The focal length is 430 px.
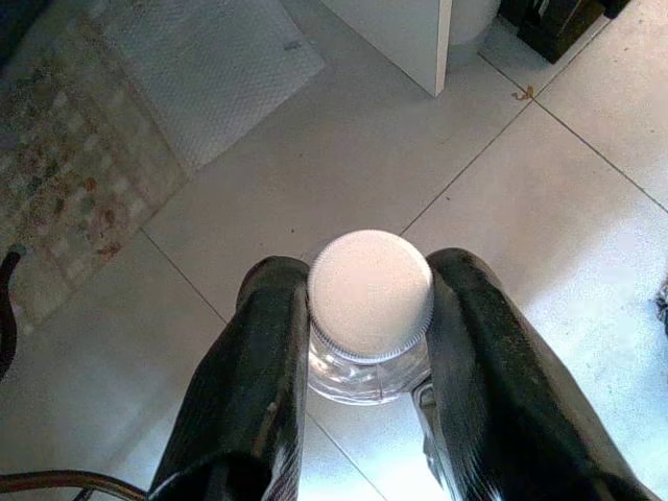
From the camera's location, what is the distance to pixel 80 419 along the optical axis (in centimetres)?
81.3

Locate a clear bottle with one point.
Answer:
(360, 377)

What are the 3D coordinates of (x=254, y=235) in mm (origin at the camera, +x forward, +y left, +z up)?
(703, 142, 24)

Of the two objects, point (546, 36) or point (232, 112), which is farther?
point (232, 112)

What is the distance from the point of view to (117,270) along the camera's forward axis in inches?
30.27

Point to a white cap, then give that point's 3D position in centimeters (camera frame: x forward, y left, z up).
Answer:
[371,293], at (8.7, -0.7, -0.9)

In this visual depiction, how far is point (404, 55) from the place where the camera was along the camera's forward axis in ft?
1.884

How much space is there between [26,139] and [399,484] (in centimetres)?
91.6

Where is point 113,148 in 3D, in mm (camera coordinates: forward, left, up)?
(758, 410, 183)

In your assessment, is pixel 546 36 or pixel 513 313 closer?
pixel 513 313

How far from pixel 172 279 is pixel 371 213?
37.2cm

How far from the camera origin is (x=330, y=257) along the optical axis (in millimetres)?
90

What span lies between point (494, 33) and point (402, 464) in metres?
0.663

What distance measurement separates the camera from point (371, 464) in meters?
0.662

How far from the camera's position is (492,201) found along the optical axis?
617 mm

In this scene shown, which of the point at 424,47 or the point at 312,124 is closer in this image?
the point at 424,47

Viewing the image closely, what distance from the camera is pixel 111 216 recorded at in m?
0.765

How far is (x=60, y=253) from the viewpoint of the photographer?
793mm

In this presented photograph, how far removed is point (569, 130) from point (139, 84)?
70.7cm
